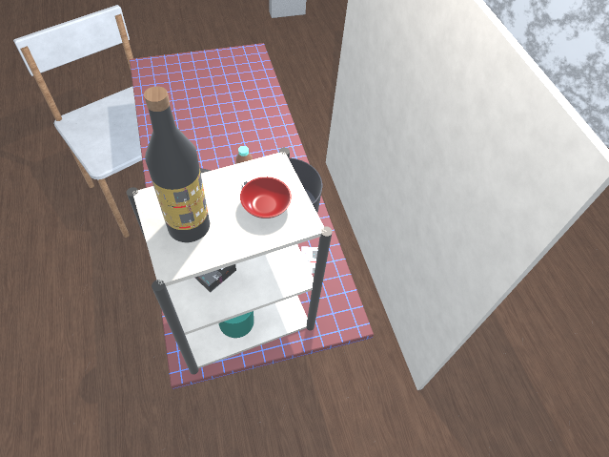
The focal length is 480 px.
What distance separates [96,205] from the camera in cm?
240.5

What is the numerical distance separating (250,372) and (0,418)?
0.957 metres

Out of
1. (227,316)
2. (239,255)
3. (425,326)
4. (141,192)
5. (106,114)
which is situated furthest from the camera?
(106,114)

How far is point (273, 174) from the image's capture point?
950mm

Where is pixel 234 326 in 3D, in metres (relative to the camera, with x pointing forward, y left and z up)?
(1.149, 0.167, -0.236)

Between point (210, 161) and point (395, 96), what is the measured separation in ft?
2.183

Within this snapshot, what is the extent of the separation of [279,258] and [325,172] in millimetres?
1576

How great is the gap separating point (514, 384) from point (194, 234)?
1721 mm

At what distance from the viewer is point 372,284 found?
2242 millimetres

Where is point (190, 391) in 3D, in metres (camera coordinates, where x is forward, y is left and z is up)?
(1.923, 0.460, -0.655)

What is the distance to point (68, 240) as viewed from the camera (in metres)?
2.281

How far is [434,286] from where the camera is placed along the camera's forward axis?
1.633 meters

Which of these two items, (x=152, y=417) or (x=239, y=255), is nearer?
(x=239, y=255)

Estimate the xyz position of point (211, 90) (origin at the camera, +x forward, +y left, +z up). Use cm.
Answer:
(174.2, 34.1, 50.4)

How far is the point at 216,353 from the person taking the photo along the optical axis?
3.886 feet

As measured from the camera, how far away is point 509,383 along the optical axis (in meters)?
2.017

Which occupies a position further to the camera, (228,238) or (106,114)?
(106,114)

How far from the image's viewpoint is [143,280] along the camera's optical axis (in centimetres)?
218.6

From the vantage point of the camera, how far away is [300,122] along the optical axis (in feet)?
9.257

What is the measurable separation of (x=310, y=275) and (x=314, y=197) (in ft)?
1.482

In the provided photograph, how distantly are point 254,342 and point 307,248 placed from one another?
1.052 ft

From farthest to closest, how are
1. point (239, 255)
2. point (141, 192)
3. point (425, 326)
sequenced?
1. point (425, 326)
2. point (141, 192)
3. point (239, 255)

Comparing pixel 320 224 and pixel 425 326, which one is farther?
pixel 425 326
